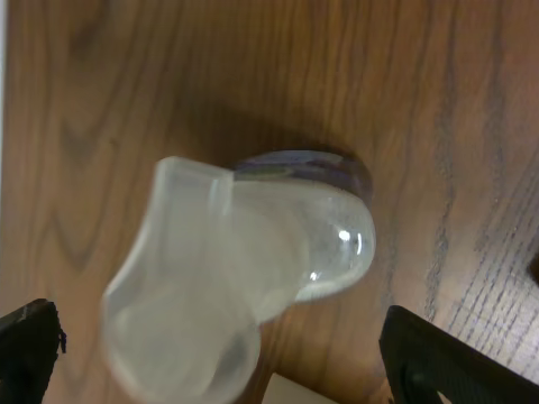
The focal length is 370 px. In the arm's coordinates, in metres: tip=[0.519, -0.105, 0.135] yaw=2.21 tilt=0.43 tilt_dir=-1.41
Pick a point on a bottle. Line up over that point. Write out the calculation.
Bottle: at (255, 241)
Going straight down, the gripper lands at: (214, 334)
Gap right in the picture: about 0.006 m
Gap up in the picture: about 0.021 m
Picture right, in the arm's axes = (cos(yaw), sin(yaw)) = (cos(2.21), sin(2.21)) = (-0.597, 0.803)
Picture up, in the arm's axes = (-sin(yaw), cos(yaw)) = (-0.803, -0.597)
Move = gap right * picture right + gap up * picture up = 0.006 * (-0.597, 0.803) + 0.021 * (-0.803, -0.597) = (-0.020, -0.008) m
Target = tip + move = (0.519, -0.105) + (-0.020, -0.008) = (0.499, -0.113) m
Distance to move = sqrt((-0.020)^2 + (-0.008)^2) = 0.022 m
Lined up to begin with (within 0.02 m)? 0.022 >= 0.02, so no
